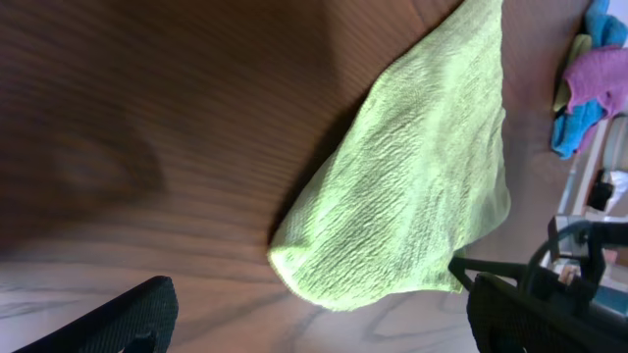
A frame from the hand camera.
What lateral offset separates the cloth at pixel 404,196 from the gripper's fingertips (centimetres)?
Right 5.8 cm

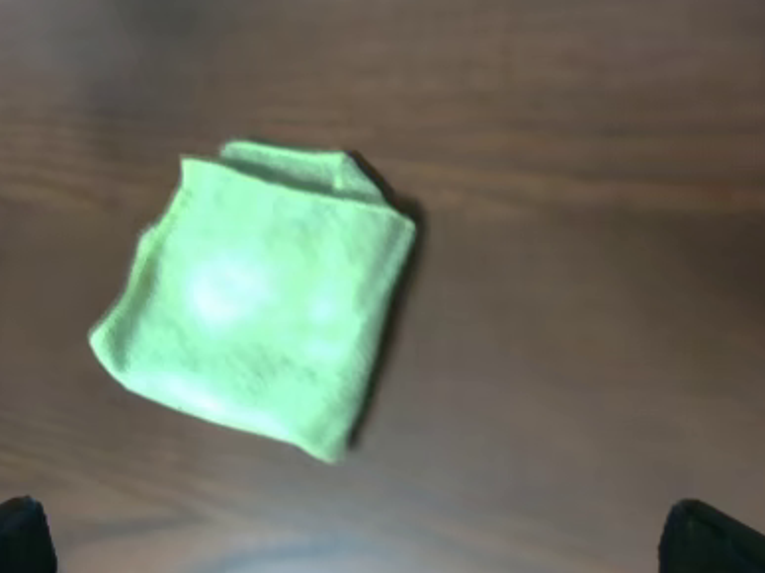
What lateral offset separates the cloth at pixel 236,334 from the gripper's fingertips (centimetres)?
Left 6.0 cm

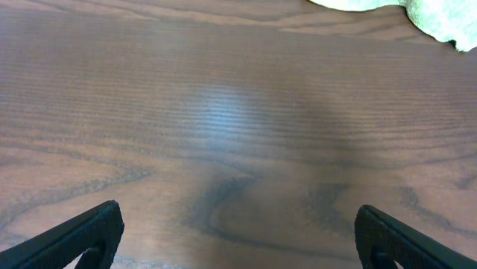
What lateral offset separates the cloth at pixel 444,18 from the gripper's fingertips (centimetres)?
Right 24.6 cm

